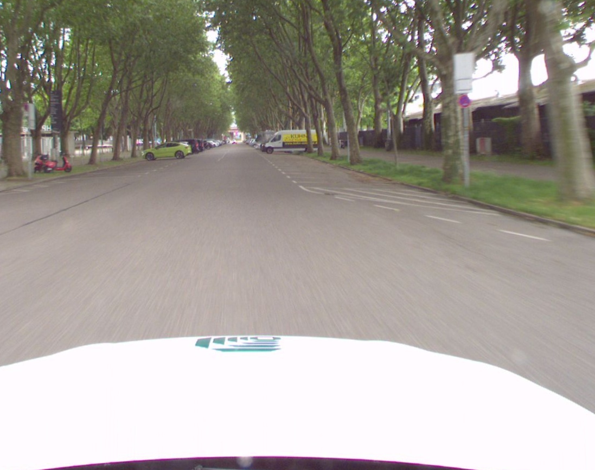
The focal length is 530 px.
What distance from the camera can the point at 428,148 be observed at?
40.7 metres

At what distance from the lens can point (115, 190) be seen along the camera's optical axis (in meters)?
17.2

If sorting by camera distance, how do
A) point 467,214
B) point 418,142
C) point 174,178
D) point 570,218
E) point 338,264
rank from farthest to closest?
point 418,142 > point 174,178 > point 467,214 > point 570,218 > point 338,264

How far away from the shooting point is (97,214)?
11316 mm

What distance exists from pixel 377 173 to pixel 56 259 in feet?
67.1

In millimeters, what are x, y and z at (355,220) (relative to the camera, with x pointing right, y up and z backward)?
(1031, 303, -10328)

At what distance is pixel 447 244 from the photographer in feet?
26.9

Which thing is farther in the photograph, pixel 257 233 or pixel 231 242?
pixel 257 233

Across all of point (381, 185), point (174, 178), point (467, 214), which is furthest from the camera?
point (174, 178)

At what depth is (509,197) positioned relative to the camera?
44.9ft

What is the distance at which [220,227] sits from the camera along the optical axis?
9222mm

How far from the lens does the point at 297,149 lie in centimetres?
5797

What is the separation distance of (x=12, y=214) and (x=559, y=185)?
12296 mm

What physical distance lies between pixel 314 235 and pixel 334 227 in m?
0.88

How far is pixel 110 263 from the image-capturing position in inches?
261

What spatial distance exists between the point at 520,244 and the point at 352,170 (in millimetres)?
21935

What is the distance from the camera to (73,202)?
13.8 m

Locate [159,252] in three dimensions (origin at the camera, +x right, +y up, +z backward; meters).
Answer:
(-1.96, -0.24, -7.28)

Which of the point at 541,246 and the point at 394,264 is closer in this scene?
the point at 394,264

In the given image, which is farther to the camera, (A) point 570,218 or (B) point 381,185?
(B) point 381,185

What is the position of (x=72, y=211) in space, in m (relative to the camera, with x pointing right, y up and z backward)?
(-5.32, 0.50, -11.91)

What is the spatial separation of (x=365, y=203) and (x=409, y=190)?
4992mm

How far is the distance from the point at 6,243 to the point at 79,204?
5.36 metres
